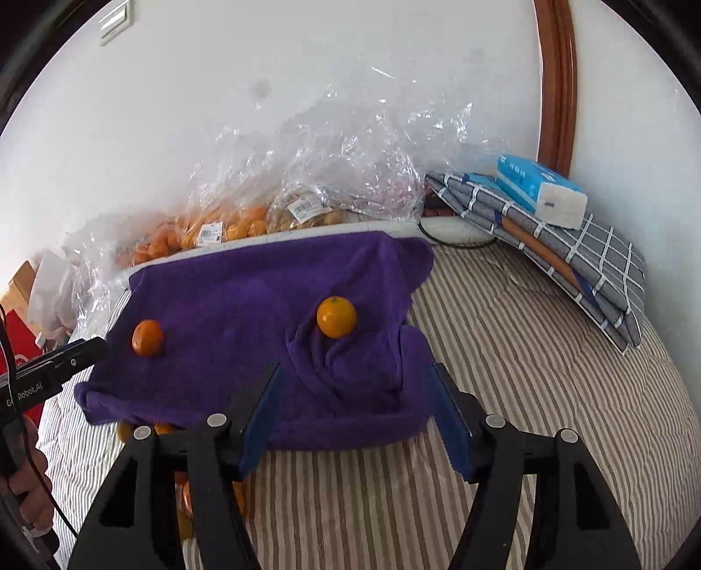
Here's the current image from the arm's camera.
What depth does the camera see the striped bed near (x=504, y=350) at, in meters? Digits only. 0.206
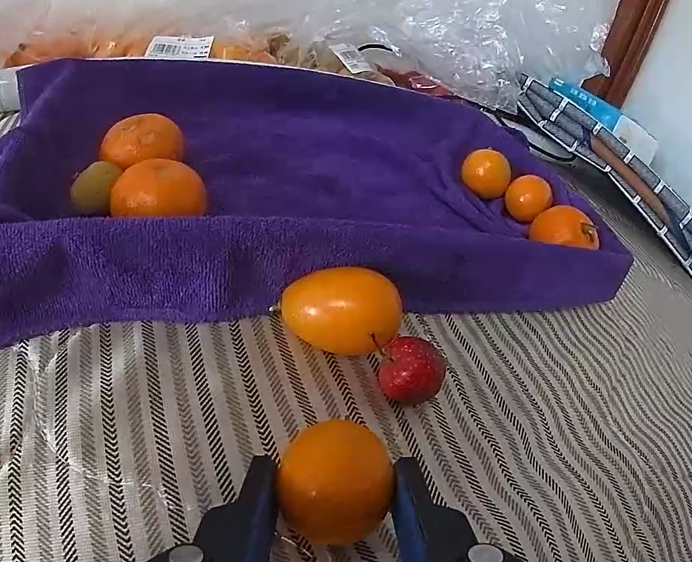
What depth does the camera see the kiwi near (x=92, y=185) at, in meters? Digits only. 0.168
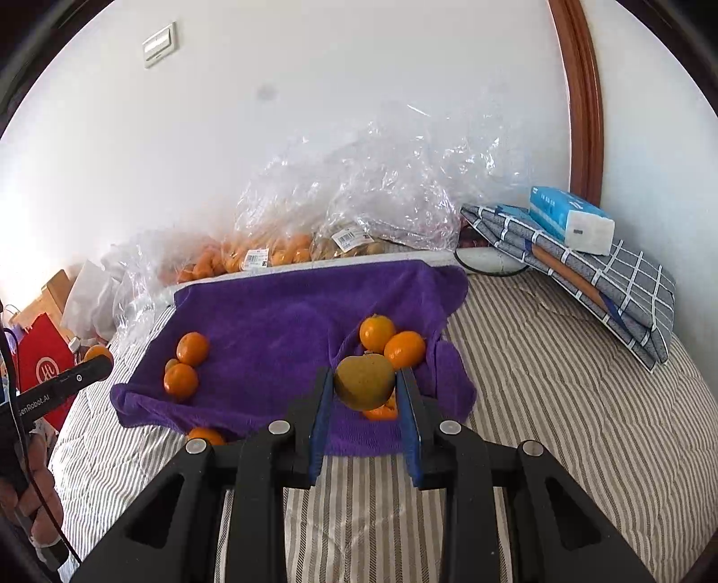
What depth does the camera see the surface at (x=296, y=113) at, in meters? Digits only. 0.369
